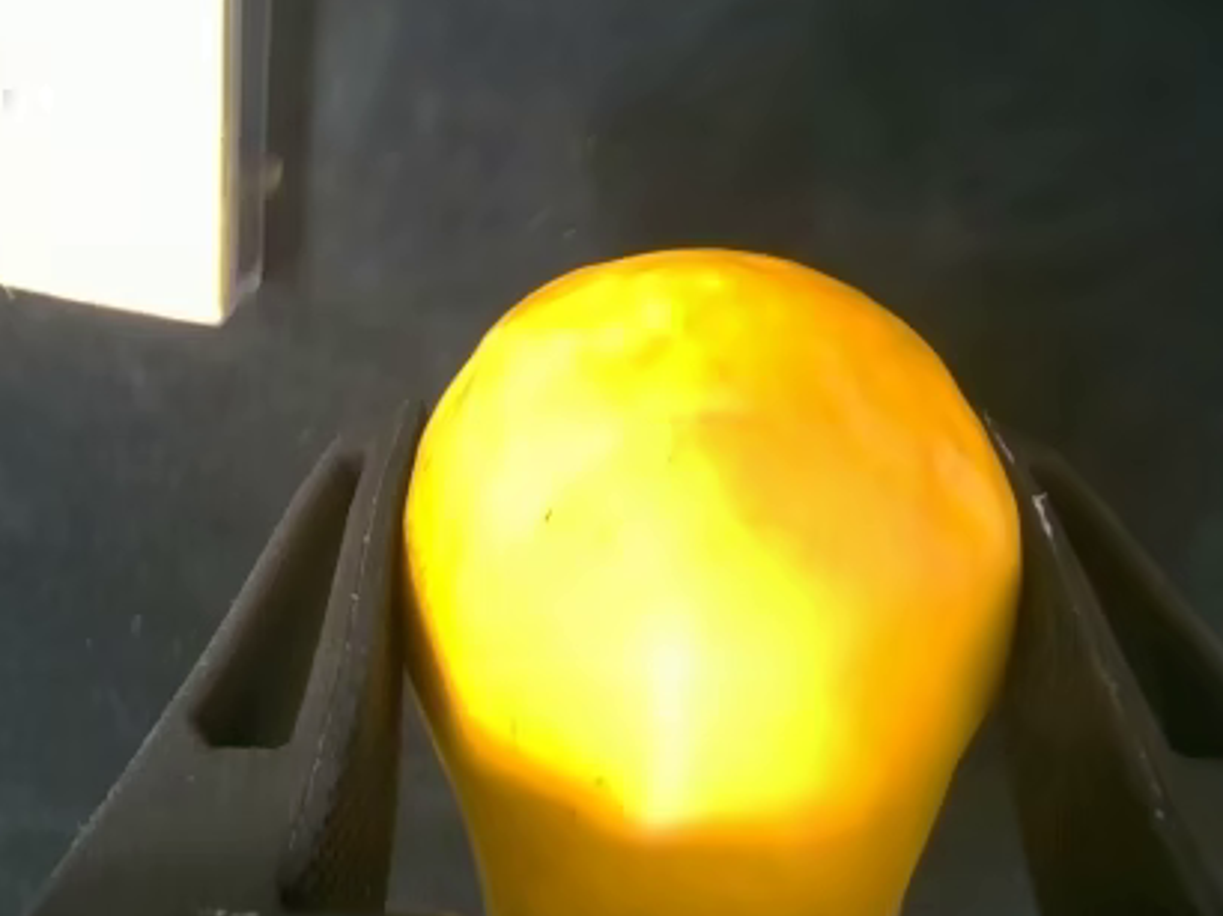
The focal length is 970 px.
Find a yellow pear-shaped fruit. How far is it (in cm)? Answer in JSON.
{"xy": [714, 532], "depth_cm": 8.5}
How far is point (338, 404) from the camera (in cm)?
17.3
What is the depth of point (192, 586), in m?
0.19
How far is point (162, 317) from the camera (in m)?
0.17
